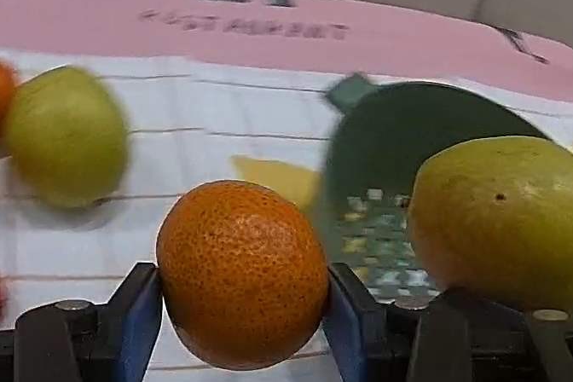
<question>Judging by the image, how wide do you think the orange at [242, 260] is in m?</question>
<answer>0.035</answer>
